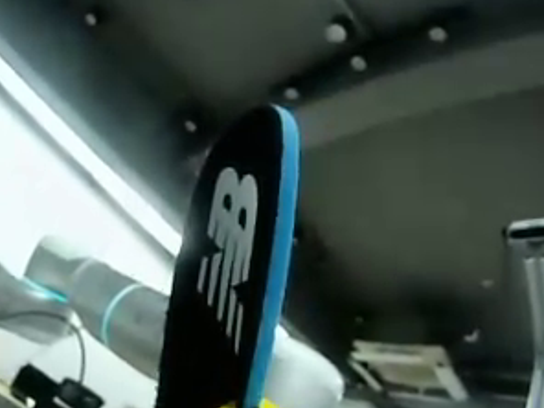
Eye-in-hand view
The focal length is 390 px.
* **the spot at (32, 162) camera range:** 2.68m.
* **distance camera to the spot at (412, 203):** 2.79m.
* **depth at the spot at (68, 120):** 2.58m.
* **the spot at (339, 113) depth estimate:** 2.13m.
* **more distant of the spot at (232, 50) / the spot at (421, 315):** The spot at (421, 315).
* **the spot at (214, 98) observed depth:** 2.96m.
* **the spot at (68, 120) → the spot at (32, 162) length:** 0.50m.
